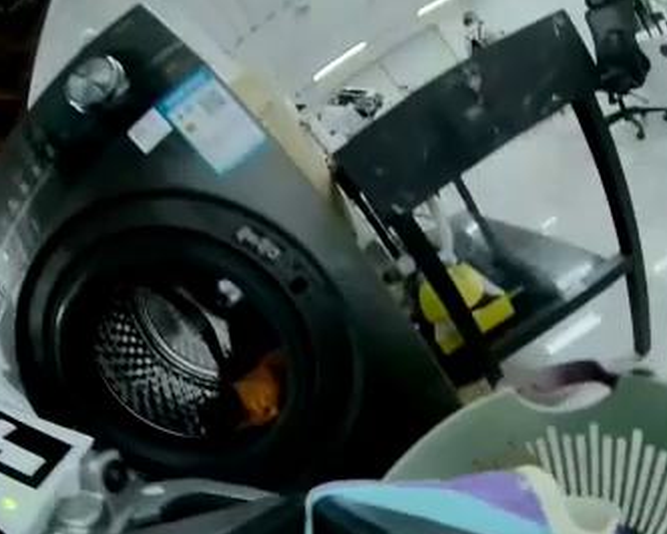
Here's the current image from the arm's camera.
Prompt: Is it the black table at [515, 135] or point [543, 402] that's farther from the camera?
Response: I think the black table at [515, 135].

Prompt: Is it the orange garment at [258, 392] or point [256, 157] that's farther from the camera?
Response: I think the orange garment at [258, 392].

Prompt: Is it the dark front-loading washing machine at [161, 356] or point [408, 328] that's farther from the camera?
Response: I think the dark front-loading washing machine at [161, 356].

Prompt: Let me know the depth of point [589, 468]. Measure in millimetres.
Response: Point [589, 468] sits about 206 mm away.

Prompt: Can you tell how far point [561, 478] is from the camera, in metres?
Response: Somewhere near 0.227 m.

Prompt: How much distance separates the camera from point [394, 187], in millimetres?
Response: 486 mm from the camera.

